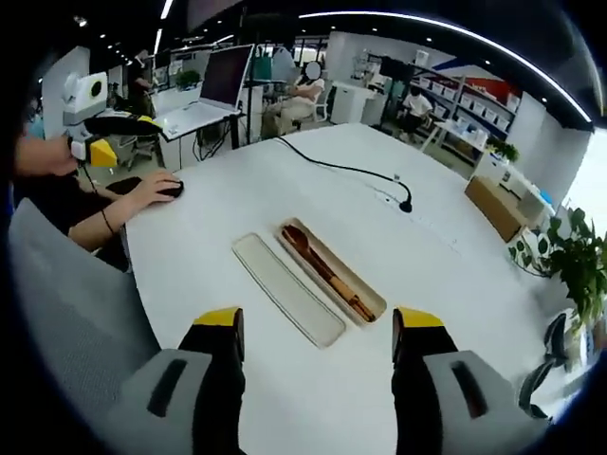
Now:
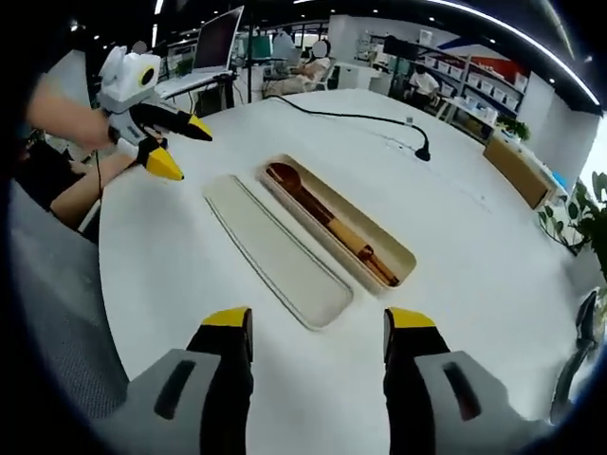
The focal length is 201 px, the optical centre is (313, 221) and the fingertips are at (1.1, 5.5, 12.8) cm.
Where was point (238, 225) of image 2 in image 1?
[264, 275]
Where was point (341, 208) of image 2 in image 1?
[339, 266]
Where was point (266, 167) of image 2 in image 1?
[282, 229]
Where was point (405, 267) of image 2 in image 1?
[380, 308]
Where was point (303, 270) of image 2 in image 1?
[313, 310]
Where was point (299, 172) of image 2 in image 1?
[307, 236]
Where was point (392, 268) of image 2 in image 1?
[371, 309]
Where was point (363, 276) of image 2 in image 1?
[352, 315]
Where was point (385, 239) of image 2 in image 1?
[367, 289]
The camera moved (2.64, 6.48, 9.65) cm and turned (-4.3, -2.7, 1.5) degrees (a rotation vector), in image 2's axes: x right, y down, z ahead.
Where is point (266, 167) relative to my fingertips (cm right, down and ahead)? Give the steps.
Match in image 1: (282, 229)
Lens distortion: small
With the camera's turn undone = (282, 229) rotated by (4.3, 2.7, -1.5) degrees = (292, 215)
Parallax in y = 215 - 167 = 48 px
Pixels from centre = 215 - 221 = -6 px
Depth = (focal length * move down - pixels from centre * move ahead) / parallax = (201 * 6.48 - (-6) * 9.65) / 48 = (1302.48 - (-57.9)) / 48 = 1360.38 / 48 = 28.3 cm
Right of the camera: about -6.9 cm
Down from the camera: about -8.0 cm
Offset = (right, down, depth) - fingertips = (-6.9, -8.0, 28.3) - (1.1, 5.5, 12.8) = (-8.0, -13.5, 15.5) cm
Between the fingers? no
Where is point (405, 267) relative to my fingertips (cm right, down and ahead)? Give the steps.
Match in image 1: (380, 308)
Lens distortion: too large to triangulate
Depth by eye: about 17.7 cm
Right of the camera: about 8.9 cm
Down from the camera: about 4.5 cm
Offset = (right, down, depth) - fingertips = (8.9, 4.5, 17.7) - (1.1, 5.5, 12.8) = (7.8, -1.0, 4.9) cm
Between the fingers? no
